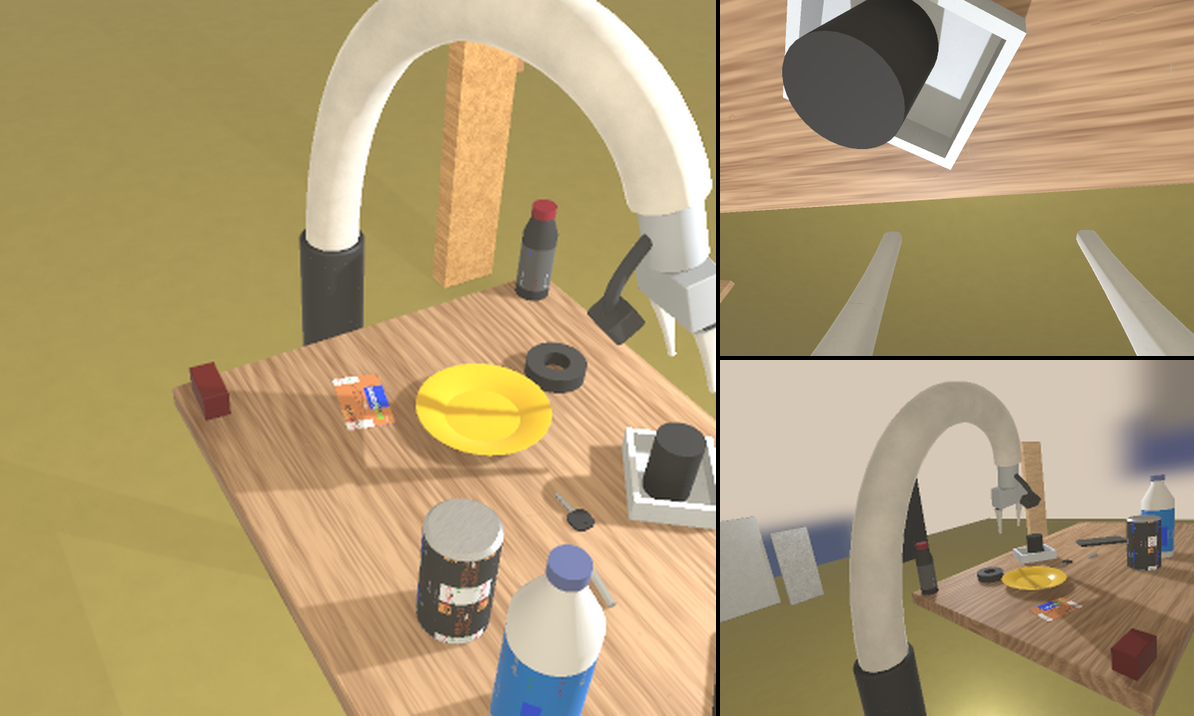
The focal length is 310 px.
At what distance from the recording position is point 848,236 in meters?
1.526

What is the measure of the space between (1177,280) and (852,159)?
5.336 feet

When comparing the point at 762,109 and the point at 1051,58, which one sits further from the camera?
the point at 762,109

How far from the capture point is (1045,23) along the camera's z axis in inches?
6.23

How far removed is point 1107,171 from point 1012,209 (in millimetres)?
1055

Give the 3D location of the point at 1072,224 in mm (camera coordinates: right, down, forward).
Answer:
(463, 186, 1254)

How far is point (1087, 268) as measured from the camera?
4.647 feet

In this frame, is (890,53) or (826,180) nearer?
(890,53)

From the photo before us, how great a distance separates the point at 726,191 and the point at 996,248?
1.244m

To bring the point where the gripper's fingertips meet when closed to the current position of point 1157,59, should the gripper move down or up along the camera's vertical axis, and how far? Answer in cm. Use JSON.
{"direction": "up", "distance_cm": 8.4}

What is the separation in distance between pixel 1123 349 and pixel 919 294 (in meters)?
1.256

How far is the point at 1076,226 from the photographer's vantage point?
4.128 ft

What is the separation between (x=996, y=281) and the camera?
1.589m

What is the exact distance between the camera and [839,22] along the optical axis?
0.113m

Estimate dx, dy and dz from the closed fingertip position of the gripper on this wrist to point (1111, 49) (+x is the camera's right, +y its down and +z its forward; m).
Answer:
(0.068, -0.089, 0.043)

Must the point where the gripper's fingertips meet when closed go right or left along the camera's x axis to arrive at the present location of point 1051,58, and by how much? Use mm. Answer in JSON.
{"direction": "right", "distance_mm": 39}

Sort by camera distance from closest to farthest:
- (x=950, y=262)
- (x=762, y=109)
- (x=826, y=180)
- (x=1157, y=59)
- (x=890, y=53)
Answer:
(x=890, y=53) < (x=1157, y=59) < (x=762, y=109) < (x=826, y=180) < (x=950, y=262)

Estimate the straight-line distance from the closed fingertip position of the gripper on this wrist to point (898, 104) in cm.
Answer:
6.1

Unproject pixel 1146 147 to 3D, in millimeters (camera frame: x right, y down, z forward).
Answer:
(118, -19, 194)

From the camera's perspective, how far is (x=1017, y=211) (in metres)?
1.253

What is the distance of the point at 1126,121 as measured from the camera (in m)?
0.185

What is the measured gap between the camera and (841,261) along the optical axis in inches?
66.18

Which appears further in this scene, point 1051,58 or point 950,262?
point 950,262

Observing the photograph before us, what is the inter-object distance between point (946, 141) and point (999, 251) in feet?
4.246

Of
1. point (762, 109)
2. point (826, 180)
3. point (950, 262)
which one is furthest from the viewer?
point (950, 262)

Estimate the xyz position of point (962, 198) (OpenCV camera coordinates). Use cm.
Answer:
(2.2, 8.5, 125.3)

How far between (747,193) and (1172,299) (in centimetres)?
178.4
